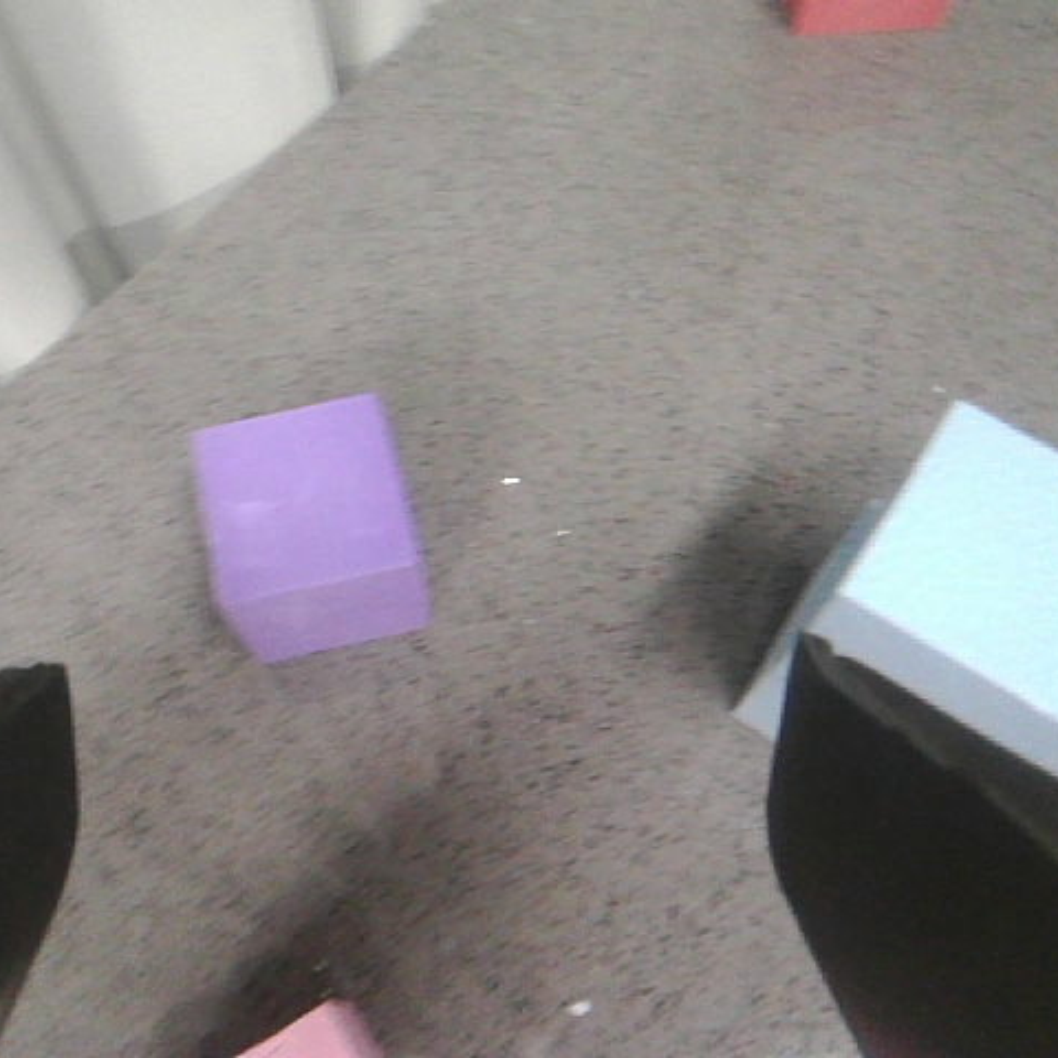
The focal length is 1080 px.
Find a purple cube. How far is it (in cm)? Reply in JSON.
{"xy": [307, 516], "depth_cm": 31.5}
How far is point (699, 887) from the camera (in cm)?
32.2
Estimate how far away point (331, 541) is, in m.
0.312
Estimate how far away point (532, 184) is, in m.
0.444
